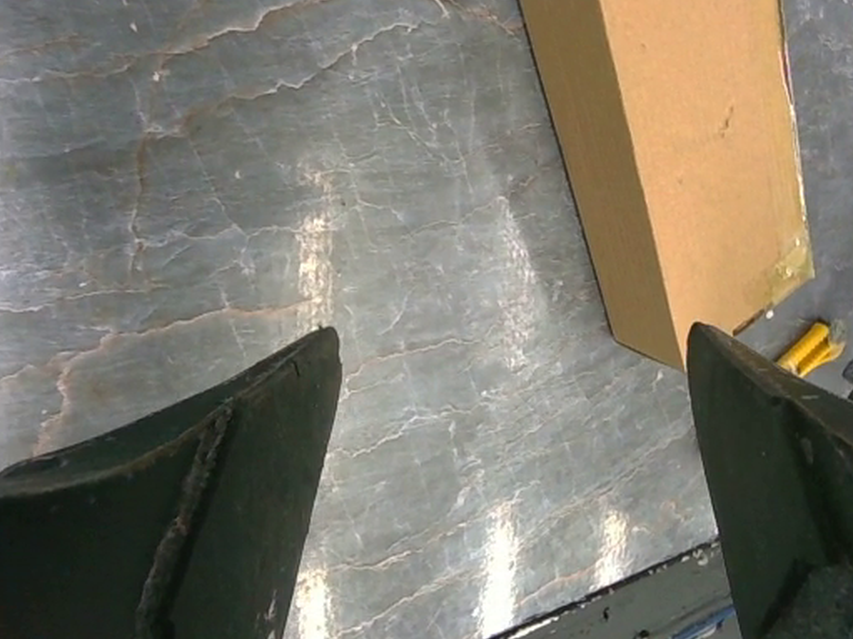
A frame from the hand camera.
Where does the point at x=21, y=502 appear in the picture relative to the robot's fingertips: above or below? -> Below
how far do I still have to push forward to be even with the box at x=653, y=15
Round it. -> 14 cm
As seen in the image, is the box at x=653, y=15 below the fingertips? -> No
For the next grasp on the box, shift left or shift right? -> Right
